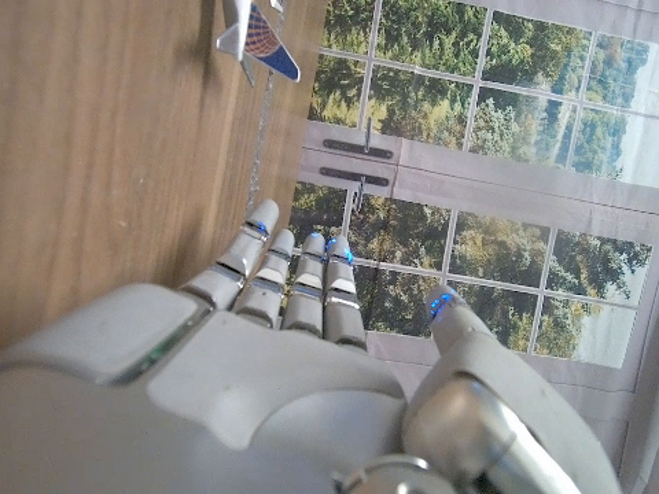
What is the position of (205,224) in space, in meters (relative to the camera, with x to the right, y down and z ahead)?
(-0.078, -0.013, 0.202)

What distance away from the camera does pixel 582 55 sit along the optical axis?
1.697ft

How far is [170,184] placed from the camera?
0.154 m

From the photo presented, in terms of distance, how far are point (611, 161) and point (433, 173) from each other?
33.0 centimetres

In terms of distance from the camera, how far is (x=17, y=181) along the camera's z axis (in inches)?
3.34

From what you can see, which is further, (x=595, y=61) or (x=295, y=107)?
(x=595, y=61)

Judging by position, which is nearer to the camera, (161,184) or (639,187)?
(161,184)

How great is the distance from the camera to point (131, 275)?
13.7 cm

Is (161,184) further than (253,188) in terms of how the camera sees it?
No

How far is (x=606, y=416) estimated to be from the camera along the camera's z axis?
1.816 ft

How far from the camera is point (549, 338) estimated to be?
1.796ft

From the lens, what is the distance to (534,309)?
1.788 ft

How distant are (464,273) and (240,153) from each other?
450 millimetres

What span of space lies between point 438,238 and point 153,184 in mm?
485

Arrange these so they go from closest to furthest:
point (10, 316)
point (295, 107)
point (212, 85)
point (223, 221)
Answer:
1. point (10, 316)
2. point (212, 85)
3. point (223, 221)
4. point (295, 107)

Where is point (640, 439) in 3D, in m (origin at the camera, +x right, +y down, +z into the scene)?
(0.616, 0.353, 0.551)

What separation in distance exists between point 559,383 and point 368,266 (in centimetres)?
42.8

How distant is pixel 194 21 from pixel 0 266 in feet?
0.398

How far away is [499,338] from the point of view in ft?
1.798

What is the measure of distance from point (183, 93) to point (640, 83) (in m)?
0.748

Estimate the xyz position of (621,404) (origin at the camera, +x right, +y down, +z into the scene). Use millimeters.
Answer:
(574, 285, 551)

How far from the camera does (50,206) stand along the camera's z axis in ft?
0.311

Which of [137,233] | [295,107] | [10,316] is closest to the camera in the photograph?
[10,316]
